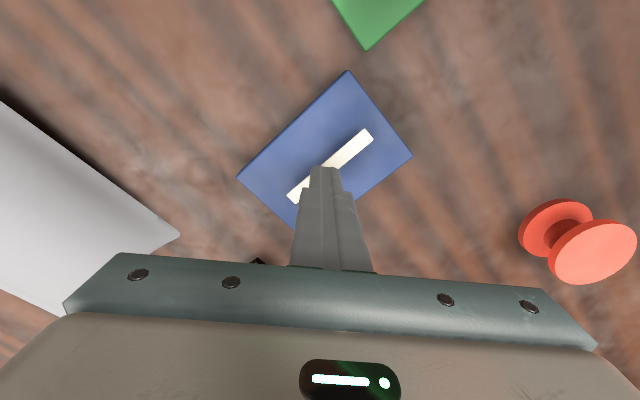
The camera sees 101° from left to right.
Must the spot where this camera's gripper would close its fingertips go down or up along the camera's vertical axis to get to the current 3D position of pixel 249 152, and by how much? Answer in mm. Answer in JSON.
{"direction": "up", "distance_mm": 29}

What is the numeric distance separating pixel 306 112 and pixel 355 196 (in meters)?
0.085

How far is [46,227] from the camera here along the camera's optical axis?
0.820 feet

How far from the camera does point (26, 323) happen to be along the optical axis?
34.4cm

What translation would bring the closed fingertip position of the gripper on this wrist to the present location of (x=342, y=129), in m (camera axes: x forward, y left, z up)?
(0.009, -0.015, 0.043)

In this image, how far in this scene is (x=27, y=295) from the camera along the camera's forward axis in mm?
294

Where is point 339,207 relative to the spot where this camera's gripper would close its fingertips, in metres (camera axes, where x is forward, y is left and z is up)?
(-0.067, -0.007, -0.019)

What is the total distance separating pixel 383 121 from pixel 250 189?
5.05 inches

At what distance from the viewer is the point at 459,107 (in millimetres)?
231

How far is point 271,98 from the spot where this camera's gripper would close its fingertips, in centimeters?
8.6

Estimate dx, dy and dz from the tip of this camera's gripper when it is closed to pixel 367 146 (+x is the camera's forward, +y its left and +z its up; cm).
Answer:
(1.5, -3.7, 3.0)

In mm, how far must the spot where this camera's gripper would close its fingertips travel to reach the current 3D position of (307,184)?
20

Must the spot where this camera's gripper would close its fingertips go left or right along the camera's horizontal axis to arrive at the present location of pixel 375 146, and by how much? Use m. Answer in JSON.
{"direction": "right", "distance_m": 0.044}

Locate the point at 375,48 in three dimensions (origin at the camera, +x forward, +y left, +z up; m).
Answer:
(0.211, -0.044, 0.120)

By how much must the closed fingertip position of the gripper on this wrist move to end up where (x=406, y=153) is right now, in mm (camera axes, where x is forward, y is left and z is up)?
(18, -70, 25)

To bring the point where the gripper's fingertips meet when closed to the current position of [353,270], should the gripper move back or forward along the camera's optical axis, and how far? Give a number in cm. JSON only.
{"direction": "back", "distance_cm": 11.3}

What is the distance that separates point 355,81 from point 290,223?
0.136 meters

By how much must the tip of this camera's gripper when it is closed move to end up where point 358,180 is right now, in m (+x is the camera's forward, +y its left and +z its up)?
(0.029, -0.031, 0.002)

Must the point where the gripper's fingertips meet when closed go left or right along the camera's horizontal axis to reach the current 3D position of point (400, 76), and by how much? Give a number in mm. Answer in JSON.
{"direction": "right", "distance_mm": 64}

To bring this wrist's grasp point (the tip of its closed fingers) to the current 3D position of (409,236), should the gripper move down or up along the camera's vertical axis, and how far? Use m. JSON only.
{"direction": "down", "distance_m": 0.055}
